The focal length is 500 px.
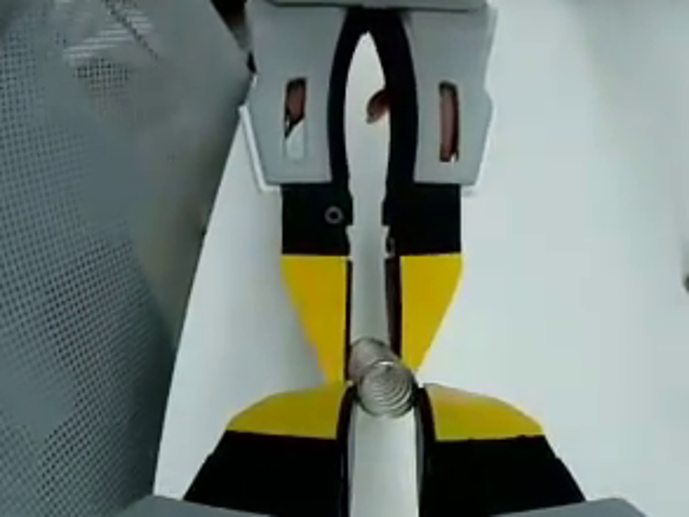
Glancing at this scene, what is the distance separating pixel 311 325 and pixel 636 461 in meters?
0.201

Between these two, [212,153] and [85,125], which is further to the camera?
[212,153]

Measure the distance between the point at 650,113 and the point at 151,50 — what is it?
37.1 centimetres

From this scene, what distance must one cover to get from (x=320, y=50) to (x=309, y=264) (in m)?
0.066

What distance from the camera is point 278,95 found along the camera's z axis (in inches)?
5.78

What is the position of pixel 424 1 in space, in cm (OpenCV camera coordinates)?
(2.4, -7.6, 13.3)

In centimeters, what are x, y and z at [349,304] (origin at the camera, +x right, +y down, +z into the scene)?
(0.1, 1.5, 16.0)

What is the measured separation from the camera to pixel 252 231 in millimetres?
287

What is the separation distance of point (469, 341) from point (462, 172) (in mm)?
130

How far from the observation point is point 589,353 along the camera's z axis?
0.828 ft

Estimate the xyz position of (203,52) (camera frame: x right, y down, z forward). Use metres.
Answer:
(-0.098, -0.136, 0.308)

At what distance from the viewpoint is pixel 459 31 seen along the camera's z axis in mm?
147

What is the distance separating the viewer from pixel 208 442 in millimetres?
234

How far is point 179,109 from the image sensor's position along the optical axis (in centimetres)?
29.6

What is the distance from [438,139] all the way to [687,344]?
0.225 meters

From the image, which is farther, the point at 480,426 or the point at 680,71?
the point at 680,71

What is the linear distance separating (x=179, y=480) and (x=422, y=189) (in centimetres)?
18.5

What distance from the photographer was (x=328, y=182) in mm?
150

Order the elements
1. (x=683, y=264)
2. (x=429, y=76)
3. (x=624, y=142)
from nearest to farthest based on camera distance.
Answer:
1. (x=429, y=76)
2. (x=683, y=264)
3. (x=624, y=142)

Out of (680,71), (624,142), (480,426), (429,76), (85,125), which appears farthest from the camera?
(680,71)

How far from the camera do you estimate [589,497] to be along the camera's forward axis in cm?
21.7

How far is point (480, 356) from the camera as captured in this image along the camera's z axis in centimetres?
25.4

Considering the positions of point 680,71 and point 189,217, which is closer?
point 189,217
